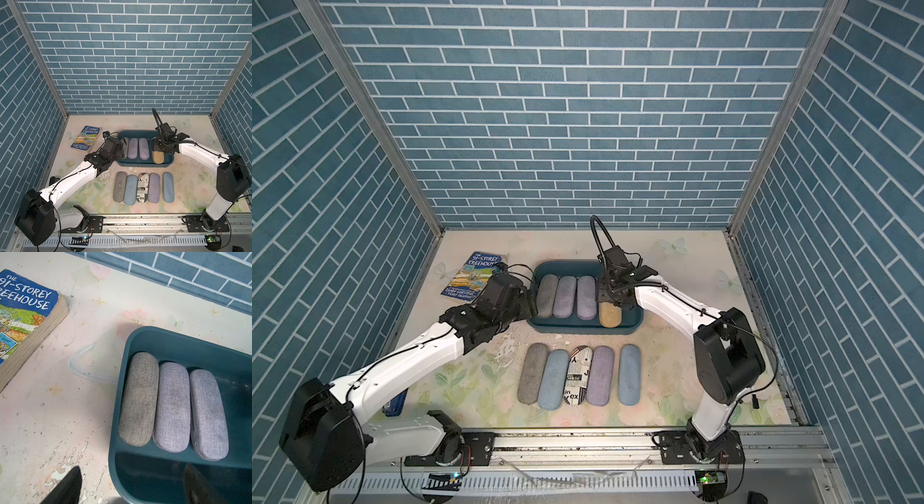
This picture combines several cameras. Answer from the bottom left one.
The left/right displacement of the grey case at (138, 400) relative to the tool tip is 0.9 cm right.
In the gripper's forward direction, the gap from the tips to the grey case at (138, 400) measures 13.7 cm.
